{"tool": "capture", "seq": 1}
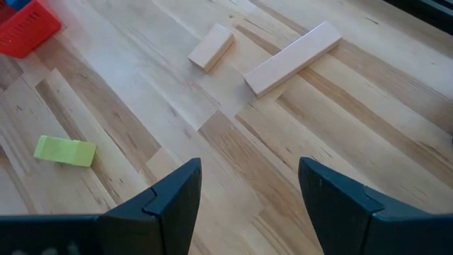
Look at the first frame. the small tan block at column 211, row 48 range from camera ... 29.3 cm
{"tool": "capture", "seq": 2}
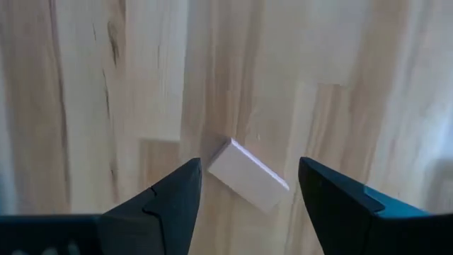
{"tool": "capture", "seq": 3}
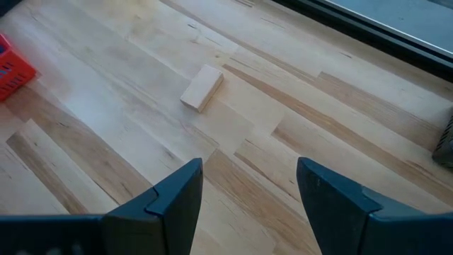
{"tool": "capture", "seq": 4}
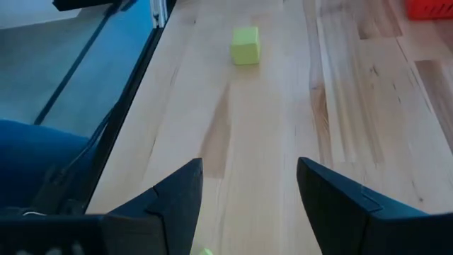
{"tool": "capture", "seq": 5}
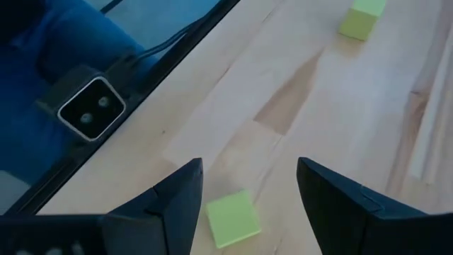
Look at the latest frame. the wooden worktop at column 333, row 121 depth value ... 19.9 cm
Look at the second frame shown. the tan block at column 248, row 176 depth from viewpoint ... 18.1 cm
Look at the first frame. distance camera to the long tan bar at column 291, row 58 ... 27.0 cm
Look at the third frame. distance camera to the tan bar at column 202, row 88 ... 30.0 cm
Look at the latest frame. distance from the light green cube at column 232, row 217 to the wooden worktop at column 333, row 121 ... 11.8 cm
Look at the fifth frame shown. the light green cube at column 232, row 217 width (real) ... 3.5 cm
